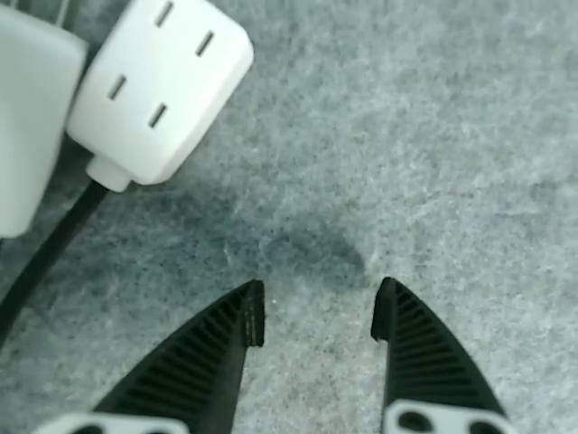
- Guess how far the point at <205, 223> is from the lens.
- ~13.3 cm
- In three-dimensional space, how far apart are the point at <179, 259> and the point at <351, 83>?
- ~7.9 cm
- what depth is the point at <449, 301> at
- ~13.8 cm
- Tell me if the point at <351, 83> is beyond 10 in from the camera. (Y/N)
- N
